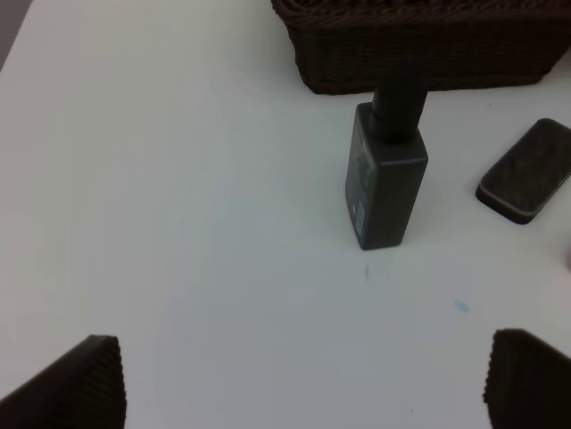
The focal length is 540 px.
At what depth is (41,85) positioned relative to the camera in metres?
0.516

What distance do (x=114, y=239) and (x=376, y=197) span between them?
0.664 ft

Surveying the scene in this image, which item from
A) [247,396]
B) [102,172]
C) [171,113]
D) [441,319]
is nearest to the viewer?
[247,396]

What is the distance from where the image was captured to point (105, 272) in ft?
1.312

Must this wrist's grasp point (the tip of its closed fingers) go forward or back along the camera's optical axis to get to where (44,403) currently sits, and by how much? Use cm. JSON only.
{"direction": "back", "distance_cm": 3.3}

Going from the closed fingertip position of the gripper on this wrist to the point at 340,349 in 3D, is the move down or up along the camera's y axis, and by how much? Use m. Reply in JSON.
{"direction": "down", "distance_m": 0.059}

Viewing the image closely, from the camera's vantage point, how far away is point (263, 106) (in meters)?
0.506

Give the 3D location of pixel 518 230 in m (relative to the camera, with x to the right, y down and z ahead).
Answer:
(0.180, 0.009, 0.430)

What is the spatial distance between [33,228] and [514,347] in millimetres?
395

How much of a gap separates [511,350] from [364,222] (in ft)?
0.910

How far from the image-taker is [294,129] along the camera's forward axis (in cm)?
49.0

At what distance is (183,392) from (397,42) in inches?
12.68

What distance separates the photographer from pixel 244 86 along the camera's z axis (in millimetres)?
522

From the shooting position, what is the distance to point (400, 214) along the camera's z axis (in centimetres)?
38.0

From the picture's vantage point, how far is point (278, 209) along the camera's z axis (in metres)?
0.437

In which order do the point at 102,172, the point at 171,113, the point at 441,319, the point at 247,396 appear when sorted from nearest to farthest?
1. the point at 247,396
2. the point at 441,319
3. the point at 102,172
4. the point at 171,113

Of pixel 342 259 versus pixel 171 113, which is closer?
pixel 342 259

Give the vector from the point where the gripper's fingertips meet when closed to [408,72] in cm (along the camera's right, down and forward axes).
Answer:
(6.6, -11.6, 19.8)

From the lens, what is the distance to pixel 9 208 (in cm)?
43.2

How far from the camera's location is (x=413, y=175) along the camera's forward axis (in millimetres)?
346

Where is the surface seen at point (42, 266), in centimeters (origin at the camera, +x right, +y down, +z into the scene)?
(-18.3, 3.6, 40.2)

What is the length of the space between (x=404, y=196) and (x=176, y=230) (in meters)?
0.178

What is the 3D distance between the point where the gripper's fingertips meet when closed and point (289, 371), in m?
0.246

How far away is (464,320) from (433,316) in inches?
0.85

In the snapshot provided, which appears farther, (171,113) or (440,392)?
(171,113)

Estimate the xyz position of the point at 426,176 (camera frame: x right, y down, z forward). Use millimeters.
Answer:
(115, -36, 462)

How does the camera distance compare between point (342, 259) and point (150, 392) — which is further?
point (342, 259)
